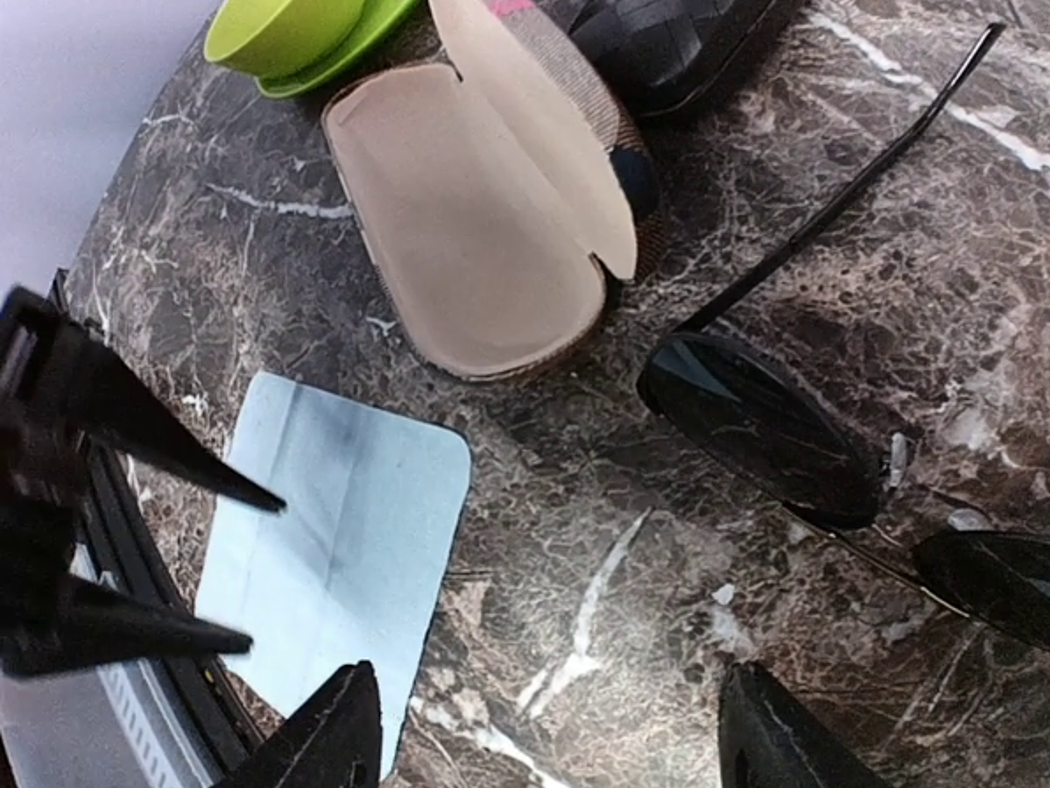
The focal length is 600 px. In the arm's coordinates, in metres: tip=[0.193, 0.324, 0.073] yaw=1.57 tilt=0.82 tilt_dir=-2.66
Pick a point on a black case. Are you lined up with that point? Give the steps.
Black case: pixel (675, 36)
Going straight down, the gripper lands at: (662, 641)
Gap right in the image ≈ 0.027 m
Gap up in the image ≈ 0.162 m
Image right, in the arm's axes = (cos(yaw), sin(yaw)) = (cos(1.57), sin(1.57)) = (0.001, 1.000)
Image up, in the arm's axes = (-sin(yaw), cos(yaw)) = (-1.000, 0.001)
Move = gap right * image right + gap up * image up = 0.027 * (0.001, 1.000) + 0.162 * (-1.000, 0.001) = (-0.162, 0.027) m
Target = tip + move = (0.193, 0.324) + (-0.162, 0.027) = (0.031, 0.351) m
Distance to move = sqrt((-0.162)^2 + 0.027^2) = 0.164 m
Lined up (within 0.02 m)? 0.164 >= 0.02, so no
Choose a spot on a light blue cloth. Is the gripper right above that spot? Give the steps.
Light blue cloth: pixel (330, 582)
Going straight down, the gripper lands at: (662, 641)
Gap right in the image ≈ -0.127 m
Gap up in the image ≈ 0.011 m
Image right, in the arm's axes = (cos(yaw), sin(yaw)) = (cos(1.57), sin(1.57)) = (0.001, 1.000)
Image up, in the arm's axes = (-sin(yaw), cos(yaw)) = (-1.000, 0.001)
Move = gap right * image right + gap up * image up = -0.127 * (0.001, 1.000) + 0.011 * (-1.000, 0.001) = (-0.011, -0.127) m
Target = tip + move = (0.193, 0.324) + (-0.011, -0.127) = (0.182, 0.197) m
Distance to move = sqrt((-0.011)^2 + (-0.127)^2) = 0.127 m
Lined up (within 0.02 m)? 0.127 >= 0.02, so no
